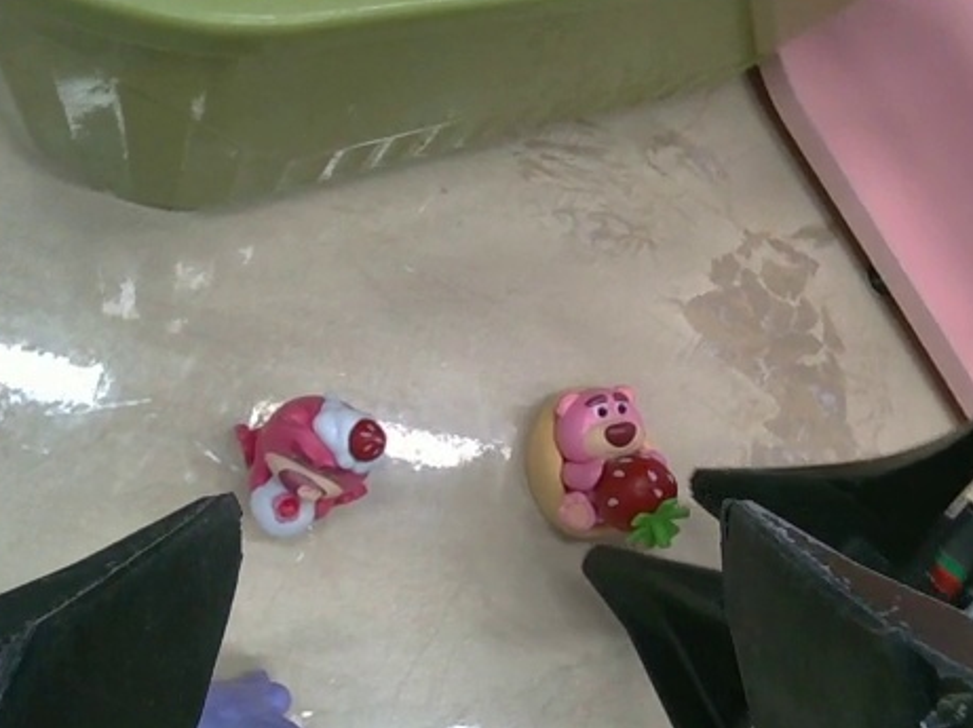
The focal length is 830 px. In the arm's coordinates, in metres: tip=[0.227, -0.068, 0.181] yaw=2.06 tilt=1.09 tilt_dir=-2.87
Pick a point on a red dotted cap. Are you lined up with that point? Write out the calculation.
Red dotted cap: pixel (366, 437)
Spot straight below the gripper: (315, 535)
Gap right in the picture ≈ 0.004 m
Gap up in the picture ≈ 0.029 m
Picture right, in the arm's axes = (cos(yaw), sin(yaw)) = (cos(2.06), sin(2.06)) = (-0.470, 0.883)
Picture up, in the arm's axes = (-sin(yaw), cos(yaw)) = (-0.883, -0.470)
Move = gap right * picture right + gap up * picture up = 0.004 * (-0.470, 0.883) + 0.029 * (-0.883, -0.470) = (-0.027, -0.010) m
New position = tip + move = (0.227, -0.068) + (-0.027, -0.010) = (0.200, -0.078) m
Length of the move = sqrt((-0.027)^2 + (-0.010)^2) = 0.029 m
Lined up (within 0.02 m)? 0.029 >= 0.02, so no
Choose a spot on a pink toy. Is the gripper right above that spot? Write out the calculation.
Pink toy: pixel (313, 452)
Spot straight below the gripper: (315, 535)
Gap right in the picture ≈ -0.010 m
Gap up in the picture ≈ 0.024 m
Picture right, in the arm's axes = (cos(yaw), sin(yaw)) = (cos(2.06), sin(2.06)) = (-0.470, 0.883)
Picture up, in the arm's axes = (-sin(yaw), cos(yaw)) = (-0.883, -0.470)
Move = gap right * picture right + gap up * picture up = -0.010 * (-0.470, 0.883) + 0.024 * (-0.883, -0.470) = (-0.016, -0.020) m
New position = tip + move = (0.227, -0.068) + (-0.016, -0.020) = (0.211, -0.088) m
Length of the move = sqrt((-0.016)^2 + (-0.020)^2) = 0.026 m
Lined up (within 0.02 m)? 0.026 >= 0.02, so no
